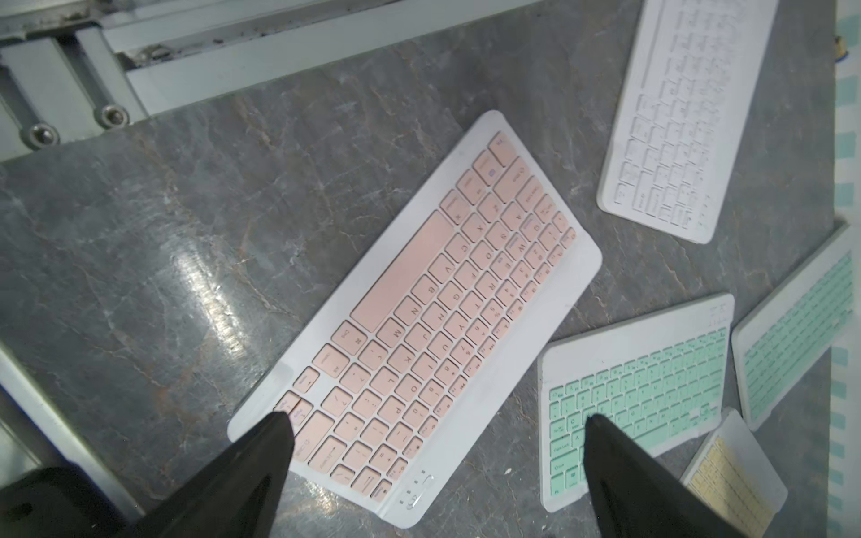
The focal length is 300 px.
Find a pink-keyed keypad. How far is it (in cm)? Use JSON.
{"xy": [423, 331], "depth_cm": 19.9}
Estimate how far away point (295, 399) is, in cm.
17.7
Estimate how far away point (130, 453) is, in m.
0.156
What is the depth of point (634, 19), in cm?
22.6
